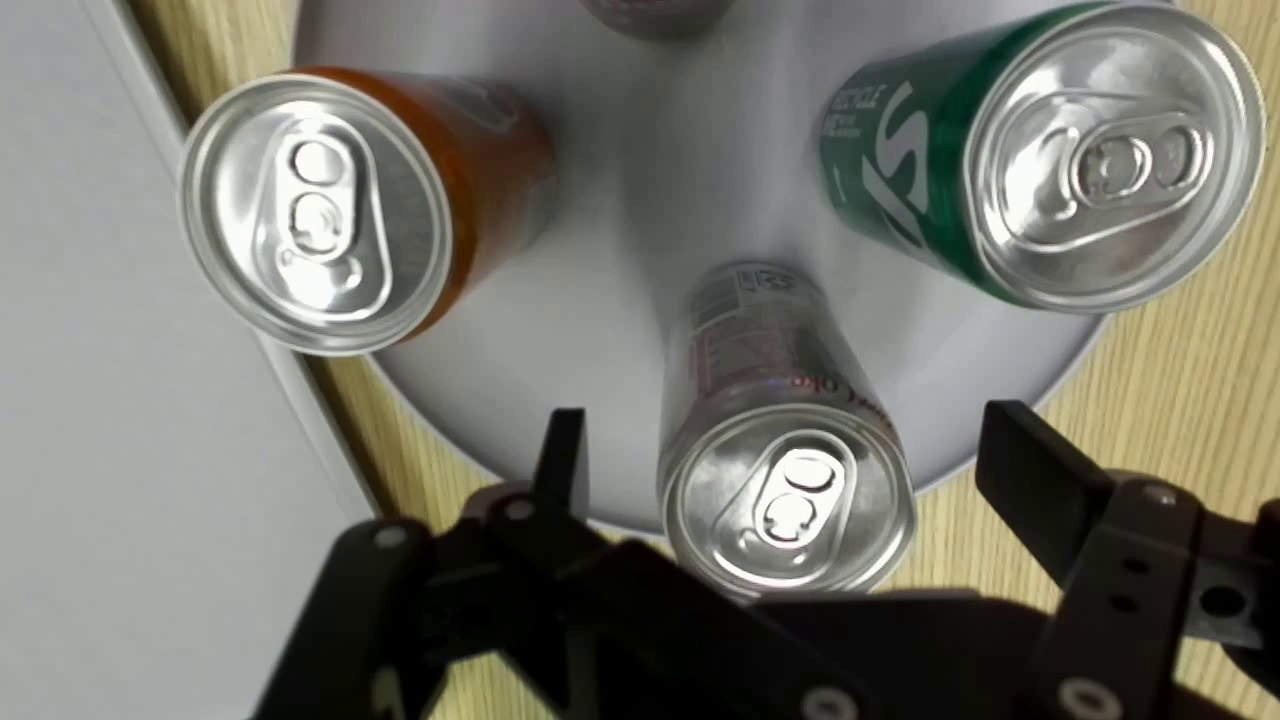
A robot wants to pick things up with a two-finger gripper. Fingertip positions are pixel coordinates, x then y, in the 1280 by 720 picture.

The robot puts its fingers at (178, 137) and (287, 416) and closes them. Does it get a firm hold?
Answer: No

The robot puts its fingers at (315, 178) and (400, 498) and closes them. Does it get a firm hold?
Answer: No

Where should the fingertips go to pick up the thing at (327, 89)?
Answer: [[301, 28], [450, 350]]

